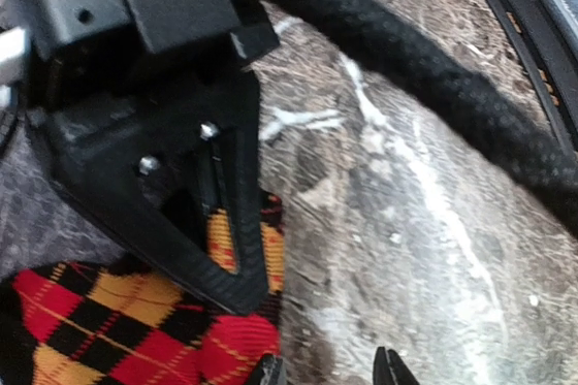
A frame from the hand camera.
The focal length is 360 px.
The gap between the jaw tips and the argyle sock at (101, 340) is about 107 mm.
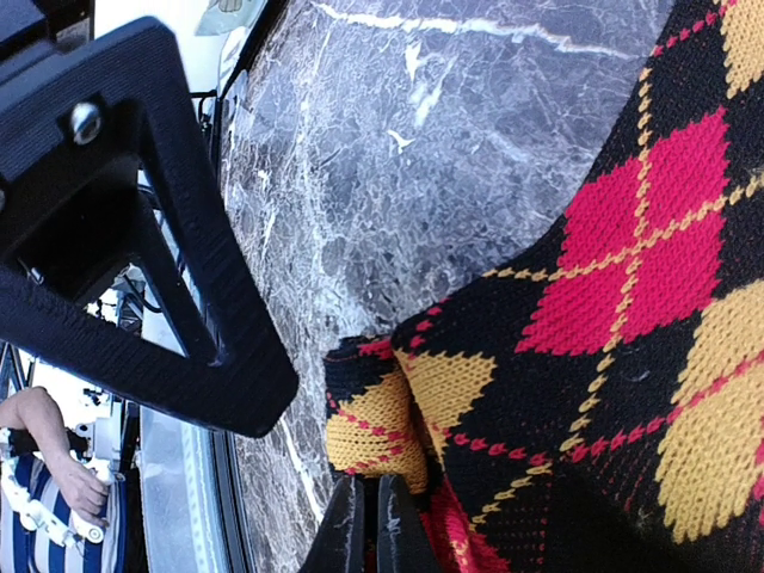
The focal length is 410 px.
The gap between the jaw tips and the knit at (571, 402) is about 56 mm.
